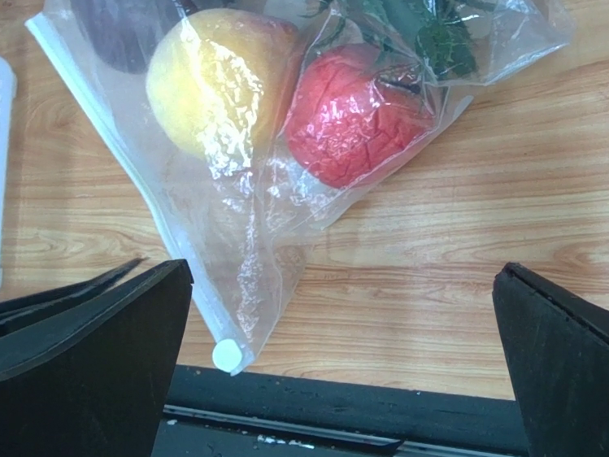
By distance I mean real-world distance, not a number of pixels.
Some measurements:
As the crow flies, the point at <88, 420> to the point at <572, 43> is 248 millimetres.
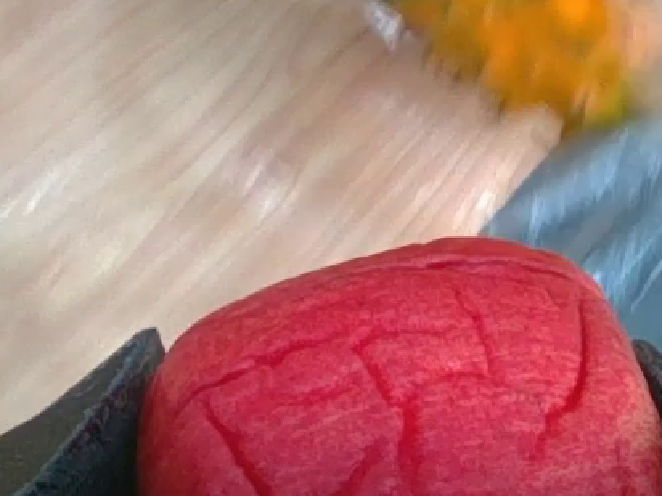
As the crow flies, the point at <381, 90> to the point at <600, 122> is 76 millimetres.
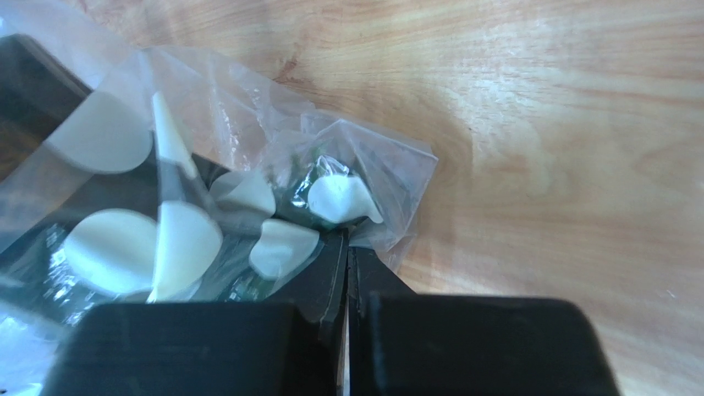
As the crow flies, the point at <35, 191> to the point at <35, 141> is 14 millimetres.
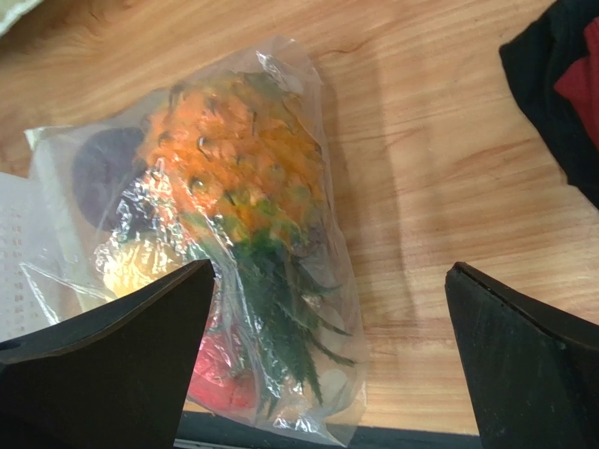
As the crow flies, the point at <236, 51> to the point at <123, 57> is 126 millimetres.
